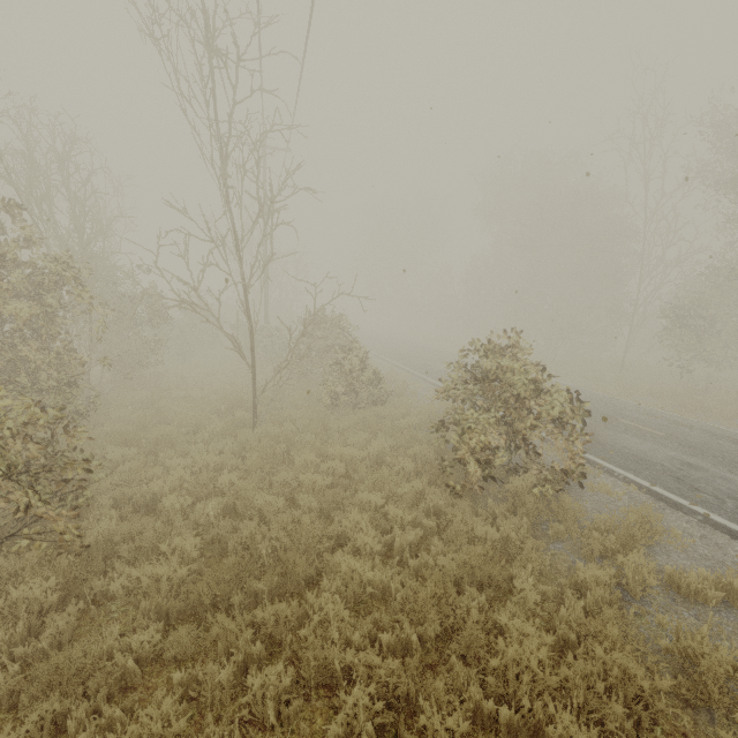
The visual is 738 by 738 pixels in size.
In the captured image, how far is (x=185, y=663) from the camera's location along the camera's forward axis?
4.03m

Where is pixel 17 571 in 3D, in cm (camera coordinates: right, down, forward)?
(-433, 250, 455)

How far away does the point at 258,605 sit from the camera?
4551mm

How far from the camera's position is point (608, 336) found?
94.6 ft

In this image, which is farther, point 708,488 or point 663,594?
point 708,488

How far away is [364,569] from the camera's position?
505 cm

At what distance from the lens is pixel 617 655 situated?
3.66 metres

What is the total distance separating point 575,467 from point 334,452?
17.1ft

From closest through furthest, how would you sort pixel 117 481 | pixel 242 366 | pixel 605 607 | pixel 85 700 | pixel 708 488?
pixel 85 700, pixel 605 607, pixel 117 481, pixel 708 488, pixel 242 366

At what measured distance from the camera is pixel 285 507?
665cm

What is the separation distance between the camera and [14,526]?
530cm

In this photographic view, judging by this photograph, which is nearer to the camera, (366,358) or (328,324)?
(366,358)

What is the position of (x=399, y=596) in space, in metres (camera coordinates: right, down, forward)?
(0.40, 2.99, 4.84)

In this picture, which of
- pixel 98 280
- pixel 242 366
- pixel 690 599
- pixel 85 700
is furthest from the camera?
pixel 242 366

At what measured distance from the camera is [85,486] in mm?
5820

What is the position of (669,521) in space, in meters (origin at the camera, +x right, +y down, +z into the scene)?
(5.72, 2.91, 7.03)

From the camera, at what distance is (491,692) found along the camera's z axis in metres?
3.91

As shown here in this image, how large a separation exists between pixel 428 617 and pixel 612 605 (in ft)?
8.38

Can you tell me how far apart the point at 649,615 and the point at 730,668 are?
1053 millimetres

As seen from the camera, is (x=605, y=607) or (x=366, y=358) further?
(x=366, y=358)

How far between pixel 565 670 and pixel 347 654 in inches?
82.9

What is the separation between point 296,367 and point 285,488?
8.22 feet
